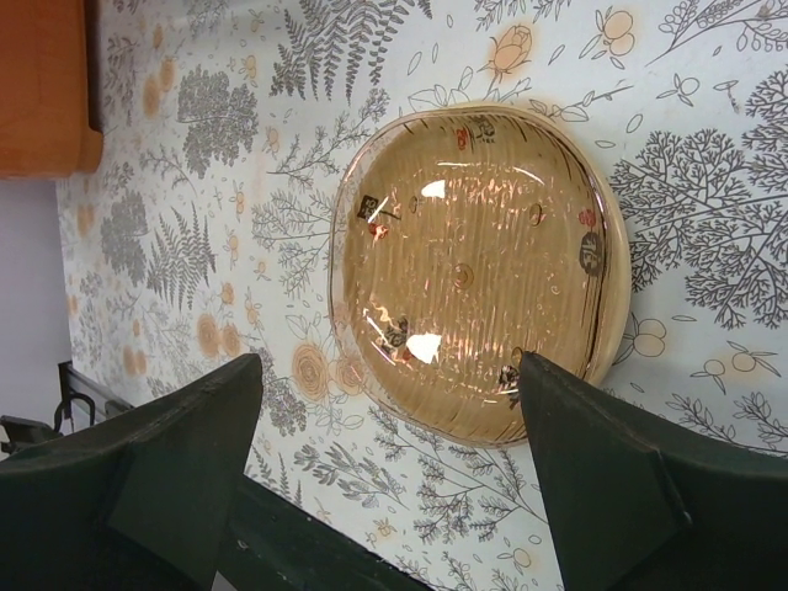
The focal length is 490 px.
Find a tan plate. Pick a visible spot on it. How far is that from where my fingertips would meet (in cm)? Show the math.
Where the fingertips would meet: at (389, 363), depth: about 14.9 cm
Tan plate: at (480, 249), depth: about 22.7 cm
Forward = object depth - fingertip depth = 22.7 - 14.9 = 7.8 cm
Right of the fingertips: about 4.2 cm
Down from the fingertips: about -4.3 cm
Straight-line distance = sqrt(forward^2 + right^2 + down^2) = sqrt(7.8^2 + 4.2^2 + (-4.3)^2) = 9.8 cm
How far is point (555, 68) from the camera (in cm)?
19.6
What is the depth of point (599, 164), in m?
0.189
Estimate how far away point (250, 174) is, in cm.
35.7
